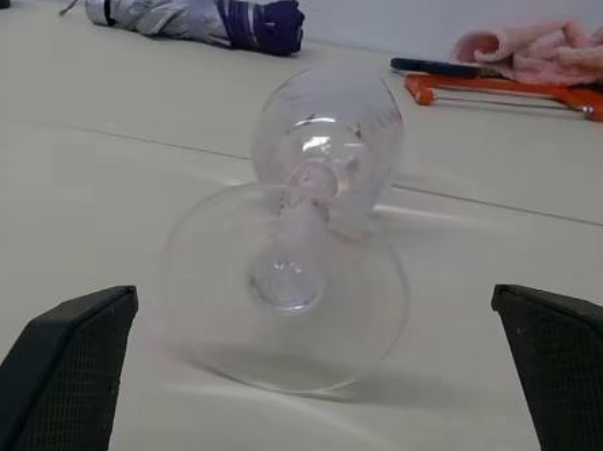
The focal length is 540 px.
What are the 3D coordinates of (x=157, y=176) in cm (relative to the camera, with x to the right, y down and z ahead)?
(-7.7, -2.6, 28.3)

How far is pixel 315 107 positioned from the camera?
0.24m

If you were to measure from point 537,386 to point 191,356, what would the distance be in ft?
0.36

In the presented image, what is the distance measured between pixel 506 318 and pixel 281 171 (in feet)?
0.50

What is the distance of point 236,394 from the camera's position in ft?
0.52

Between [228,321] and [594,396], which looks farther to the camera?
[228,321]

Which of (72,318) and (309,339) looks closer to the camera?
(72,318)

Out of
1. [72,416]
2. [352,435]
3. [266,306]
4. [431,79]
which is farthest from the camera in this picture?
[431,79]

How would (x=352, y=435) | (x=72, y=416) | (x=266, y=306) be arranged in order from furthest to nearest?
1. (x=266, y=306)
2. (x=352, y=435)
3. (x=72, y=416)

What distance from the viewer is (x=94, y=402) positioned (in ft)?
0.25

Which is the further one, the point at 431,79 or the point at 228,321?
the point at 431,79

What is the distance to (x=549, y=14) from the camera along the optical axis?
634 mm

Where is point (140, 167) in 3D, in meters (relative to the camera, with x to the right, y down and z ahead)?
(-0.089, -0.032, 0.291)

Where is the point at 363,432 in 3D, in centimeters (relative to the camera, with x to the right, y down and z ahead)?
(1.8, 6.0, 15.4)

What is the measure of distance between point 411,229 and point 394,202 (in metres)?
0.03

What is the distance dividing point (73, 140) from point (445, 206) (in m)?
0.22

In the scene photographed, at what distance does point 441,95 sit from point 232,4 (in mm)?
232

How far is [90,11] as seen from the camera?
0.58 metres

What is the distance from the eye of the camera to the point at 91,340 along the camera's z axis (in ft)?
0.25

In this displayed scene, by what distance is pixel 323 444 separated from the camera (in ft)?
0.48

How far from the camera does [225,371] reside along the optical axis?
166 mm

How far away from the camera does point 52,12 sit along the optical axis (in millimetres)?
618
